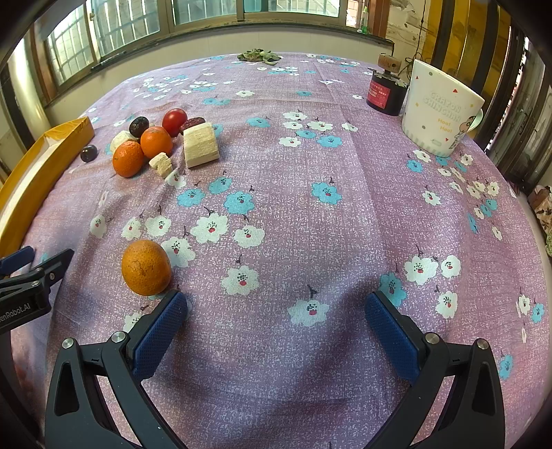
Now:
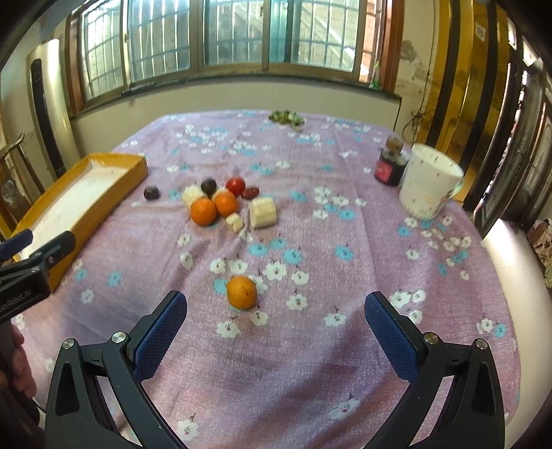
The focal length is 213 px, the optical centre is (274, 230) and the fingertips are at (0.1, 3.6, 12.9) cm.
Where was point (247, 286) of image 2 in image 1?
[143, 258]
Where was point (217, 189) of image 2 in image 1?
[148, 128]
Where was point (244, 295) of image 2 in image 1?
[139, 274]
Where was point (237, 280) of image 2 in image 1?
[132, 250]
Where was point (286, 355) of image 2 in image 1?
[219, 377]
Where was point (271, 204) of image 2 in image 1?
[209, 129]
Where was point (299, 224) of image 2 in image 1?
[257, 155]
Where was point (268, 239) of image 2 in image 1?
[207, 181]
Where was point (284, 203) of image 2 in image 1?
[236, 132]
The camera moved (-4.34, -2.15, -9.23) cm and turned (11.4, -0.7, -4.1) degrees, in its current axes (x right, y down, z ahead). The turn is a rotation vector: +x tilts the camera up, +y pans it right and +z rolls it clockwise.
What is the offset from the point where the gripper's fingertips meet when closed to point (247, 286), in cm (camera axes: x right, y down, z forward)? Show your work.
In image 1: (143, 258)
Lens distortion: too large to triangulate
Estimated depth ≈ 18.2 cm
Right of the camera = (x - centre x) * depth / focal length = (247 - 274) * 18.2 / 213 = -2.3 cm
Down from the camera = (y - centre y) * depth / focal length = (286 - 230) * 18.2 / 213 = 4.8 cm
Offset = (right, down, depth) - fingertips = (-2.3, 4.8, 18.2) - (0.1, 3.6, 12.9) = (-2.4, 1.2, 5.3) cm
Is that point where the fingertips would close? no
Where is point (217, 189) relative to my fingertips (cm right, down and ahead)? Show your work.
In image 1: (148, 128)
Lens distortion: too large to triangulate
Estimated depth ≈ 29.3 cm
Right of the camera ≈ -8.1 cm
Down from the camera ≈ -5.9 cm
Offset = (right, down, depth) - fingertips = (-8.1, -5.9, 29.3) - (0.1, 3.6, 12.9) = (-8.2, -9.5, 16.4) cm
Is that point where the fingertips would close? no
